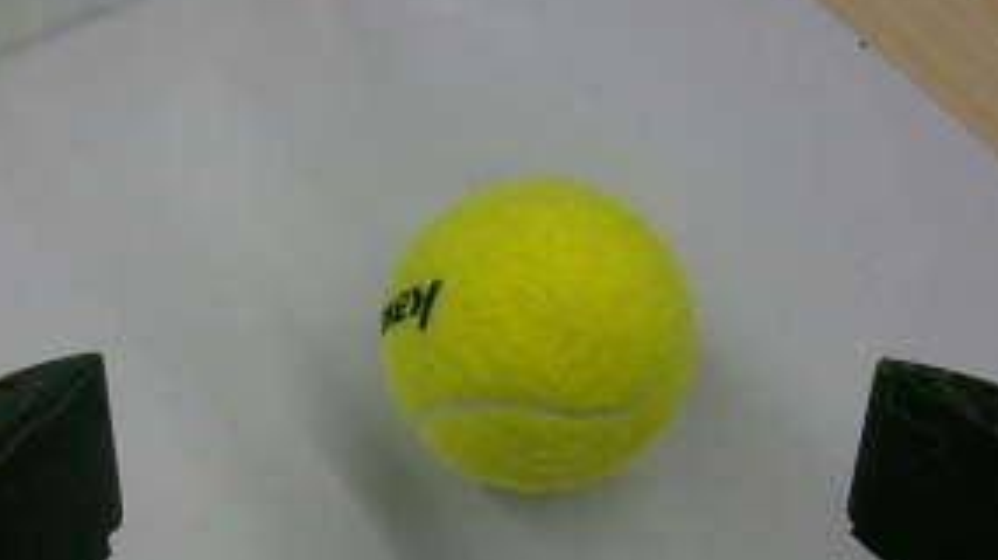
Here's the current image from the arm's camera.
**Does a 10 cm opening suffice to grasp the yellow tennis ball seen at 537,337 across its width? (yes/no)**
yes

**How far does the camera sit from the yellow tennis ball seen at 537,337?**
about 12.9 cm

